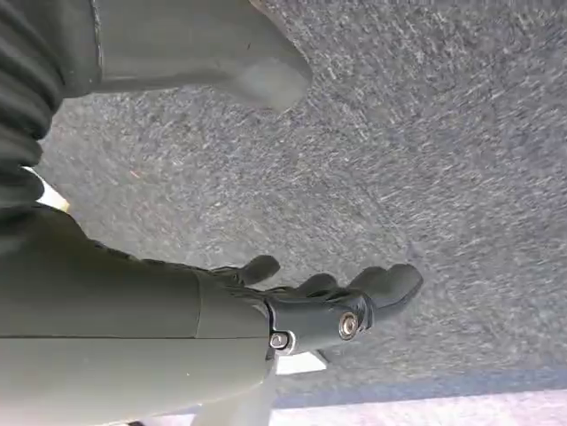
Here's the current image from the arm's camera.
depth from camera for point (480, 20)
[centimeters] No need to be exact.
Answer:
around 53 centimeters
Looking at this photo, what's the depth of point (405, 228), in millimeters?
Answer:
around 810 millimeters
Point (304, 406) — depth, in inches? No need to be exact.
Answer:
around 60 inches
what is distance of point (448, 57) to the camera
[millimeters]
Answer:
around 581 millimeters
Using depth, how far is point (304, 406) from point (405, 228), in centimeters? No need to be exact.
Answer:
around 105 centimeters
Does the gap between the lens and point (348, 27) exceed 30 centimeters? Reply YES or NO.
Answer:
YES
